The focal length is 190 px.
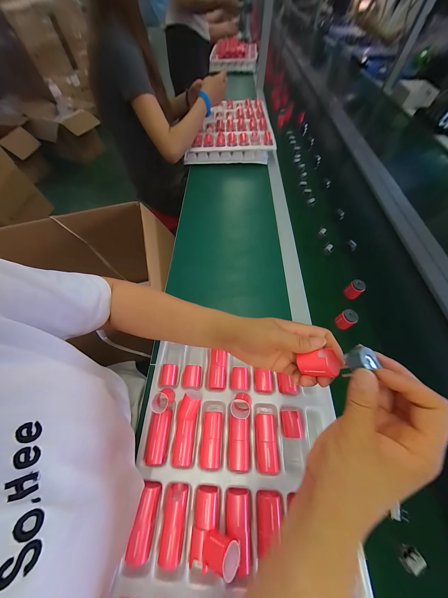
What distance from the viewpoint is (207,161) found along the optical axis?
70.8 cm

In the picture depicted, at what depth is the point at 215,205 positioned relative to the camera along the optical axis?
762 millimetres

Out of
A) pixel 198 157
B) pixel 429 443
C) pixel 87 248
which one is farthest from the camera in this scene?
pixel 198 157

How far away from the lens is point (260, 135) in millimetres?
707

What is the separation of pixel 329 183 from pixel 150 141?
651mm

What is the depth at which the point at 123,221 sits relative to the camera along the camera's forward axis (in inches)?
21.67

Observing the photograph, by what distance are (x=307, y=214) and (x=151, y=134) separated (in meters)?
0.593

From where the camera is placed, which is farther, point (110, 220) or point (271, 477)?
point (110, 220)

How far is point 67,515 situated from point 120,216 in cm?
58.7

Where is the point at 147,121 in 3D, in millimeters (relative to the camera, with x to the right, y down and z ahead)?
(-244, -568, 609)

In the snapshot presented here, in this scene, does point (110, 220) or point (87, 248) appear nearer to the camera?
point (110, 220)

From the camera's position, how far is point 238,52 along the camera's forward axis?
1.243 meters

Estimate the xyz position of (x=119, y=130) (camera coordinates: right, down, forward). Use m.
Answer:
(-0.398, -0.645, 0.728)

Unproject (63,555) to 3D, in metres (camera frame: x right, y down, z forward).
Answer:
(-0.117, 0.188, 0.140)

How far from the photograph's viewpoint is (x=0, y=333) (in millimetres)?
172

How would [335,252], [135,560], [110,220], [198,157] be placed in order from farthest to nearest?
[198,157]
[110,220]
[335,252]
[135,560]

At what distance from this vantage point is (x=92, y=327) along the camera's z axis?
28.6 cm

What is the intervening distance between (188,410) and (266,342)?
187 mm

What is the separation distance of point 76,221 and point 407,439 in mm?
801

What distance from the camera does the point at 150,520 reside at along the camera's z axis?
0.262 m

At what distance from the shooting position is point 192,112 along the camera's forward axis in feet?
2.025

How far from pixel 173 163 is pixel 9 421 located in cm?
87.5

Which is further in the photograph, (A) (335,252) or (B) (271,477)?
(A) (335,252)
